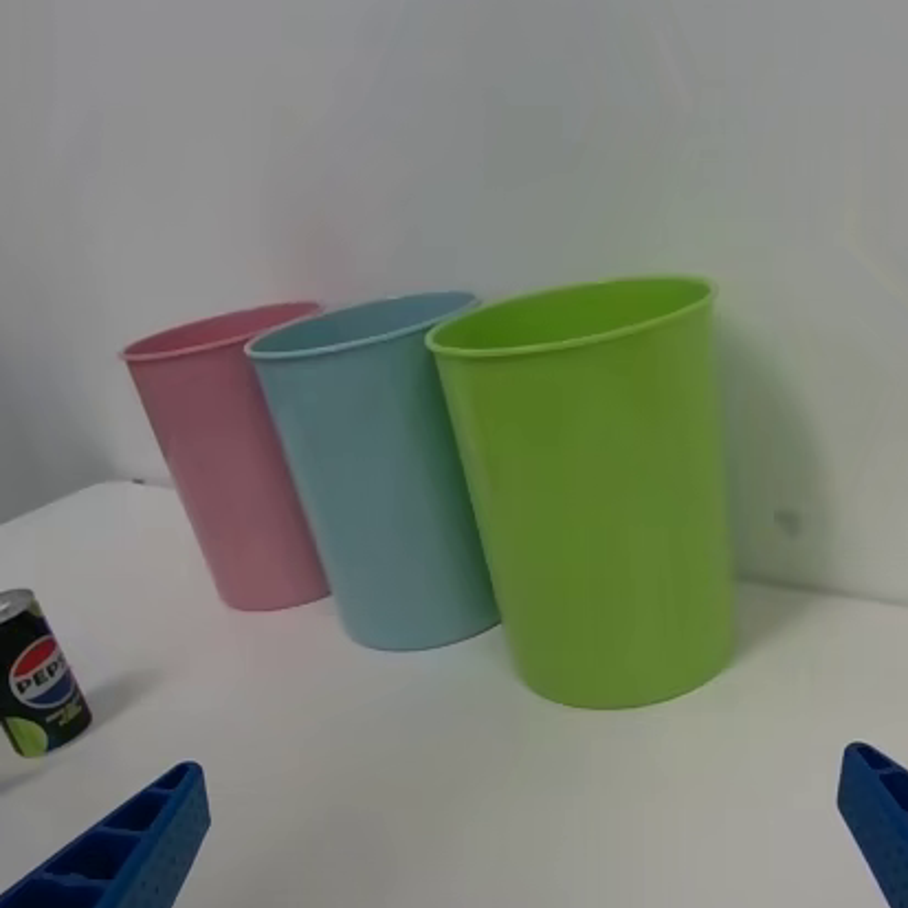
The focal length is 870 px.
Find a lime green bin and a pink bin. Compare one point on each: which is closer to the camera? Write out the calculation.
Lime green bin: pixel (592, 456), depth ≈ 44.5 cm
Pink bin: pixel (203, 399), depth ≈ 63.4 cm
Comparison: 44.5 < 63.4
Answer: lime green bin
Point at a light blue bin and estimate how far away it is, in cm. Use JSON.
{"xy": [363, 427], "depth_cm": 53.8}
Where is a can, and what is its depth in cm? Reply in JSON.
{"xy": [42, 700], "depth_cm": 57.7}
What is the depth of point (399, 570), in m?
0.590
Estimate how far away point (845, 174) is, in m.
0.465
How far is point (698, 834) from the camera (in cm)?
41.3
